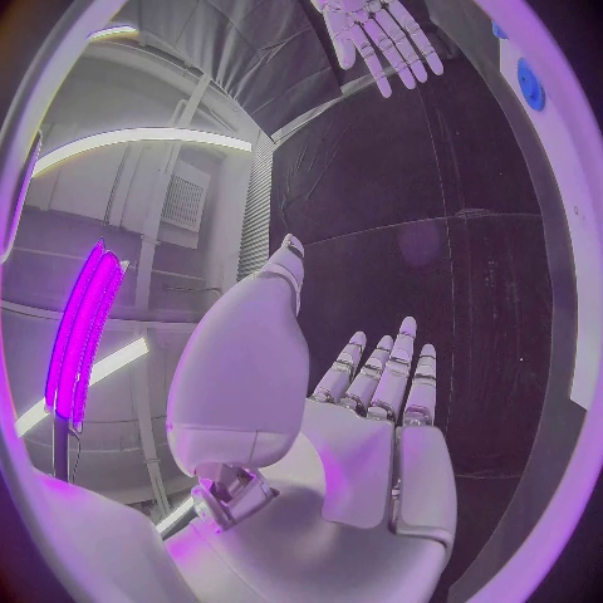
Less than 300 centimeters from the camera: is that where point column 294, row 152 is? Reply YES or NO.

YES

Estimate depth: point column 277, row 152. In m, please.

Maybe 1.229 meters.

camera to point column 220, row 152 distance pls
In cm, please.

Close to 177.3 centimeters.

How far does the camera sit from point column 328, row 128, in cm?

Around 86.1 centimeters.

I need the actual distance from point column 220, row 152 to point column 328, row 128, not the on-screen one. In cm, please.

I get 170.4 centimeters.

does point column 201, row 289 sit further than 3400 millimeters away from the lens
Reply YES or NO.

NO

